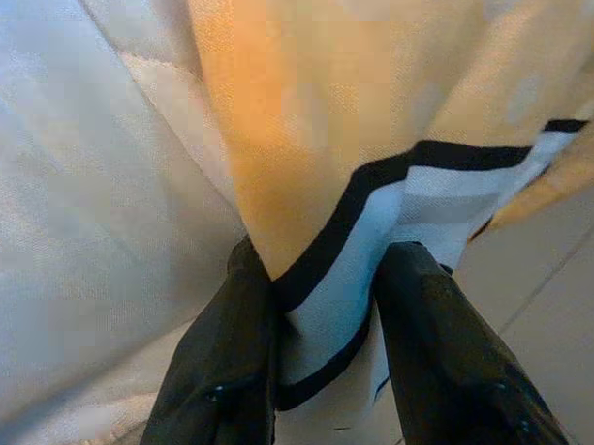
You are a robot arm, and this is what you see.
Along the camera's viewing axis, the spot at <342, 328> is 79 millimeters out.
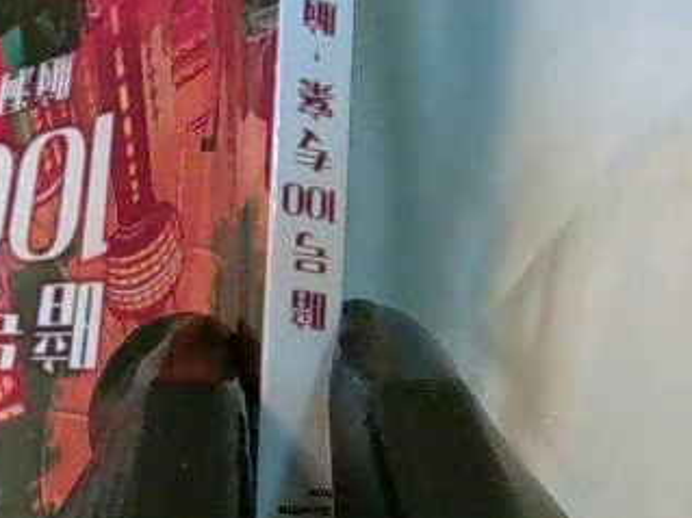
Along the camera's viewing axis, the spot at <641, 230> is 145 millimeters out.
